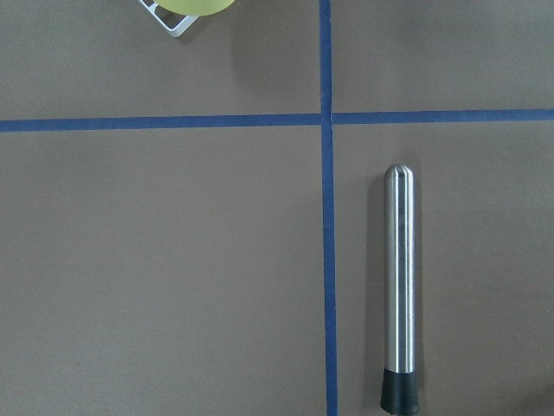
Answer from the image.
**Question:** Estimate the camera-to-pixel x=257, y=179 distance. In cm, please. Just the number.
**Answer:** 34.8

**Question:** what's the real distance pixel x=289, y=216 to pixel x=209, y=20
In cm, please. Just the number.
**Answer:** 18.0

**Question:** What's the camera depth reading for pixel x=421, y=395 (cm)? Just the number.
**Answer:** 35.8

